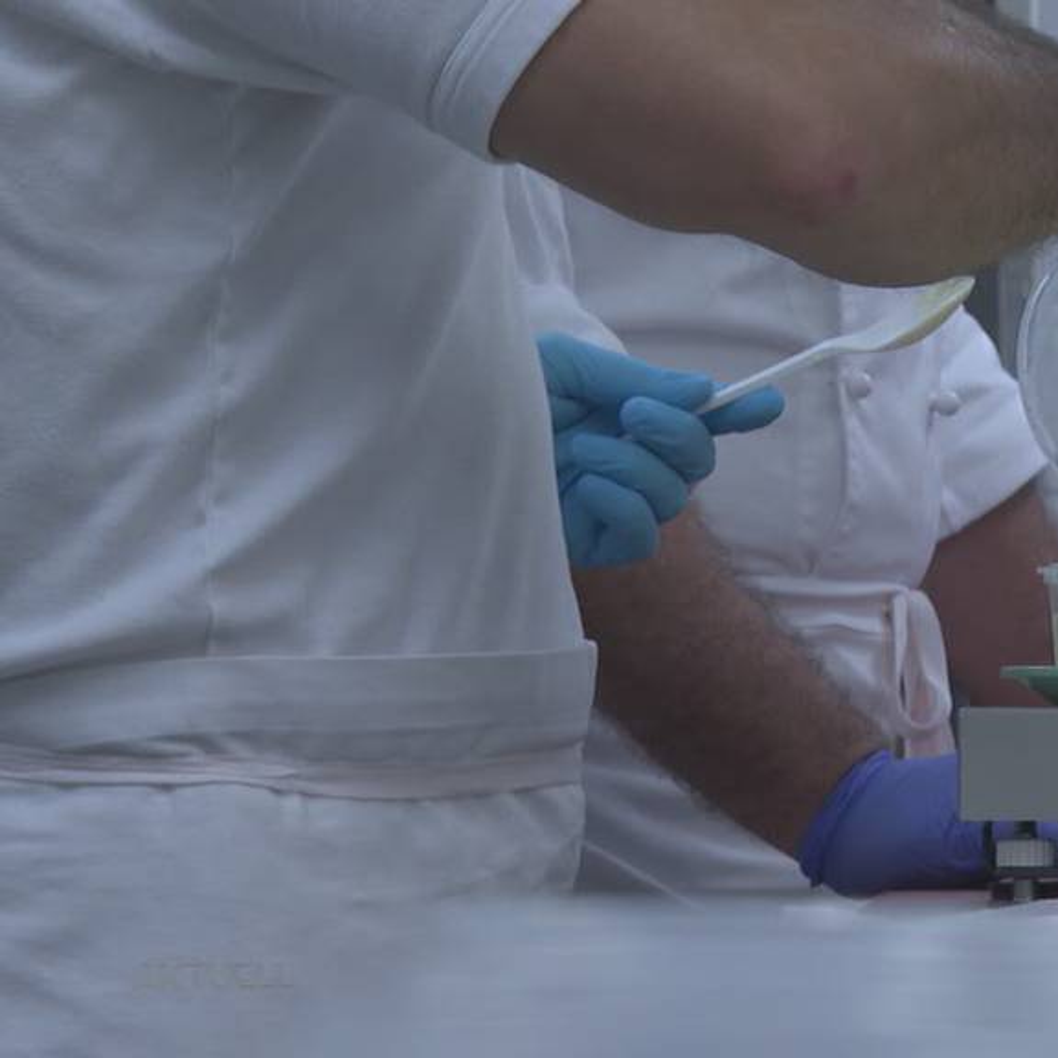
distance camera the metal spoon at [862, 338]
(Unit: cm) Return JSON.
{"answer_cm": 172.3}
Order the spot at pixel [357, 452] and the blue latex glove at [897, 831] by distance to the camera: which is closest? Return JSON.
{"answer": "spot at pixel [357, 452]"}
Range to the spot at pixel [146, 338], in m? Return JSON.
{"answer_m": 1.482}
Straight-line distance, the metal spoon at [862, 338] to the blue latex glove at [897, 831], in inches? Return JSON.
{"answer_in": 12.1}
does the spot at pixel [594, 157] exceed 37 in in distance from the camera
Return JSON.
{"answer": true}
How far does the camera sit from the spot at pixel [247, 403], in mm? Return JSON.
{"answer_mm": 1506}
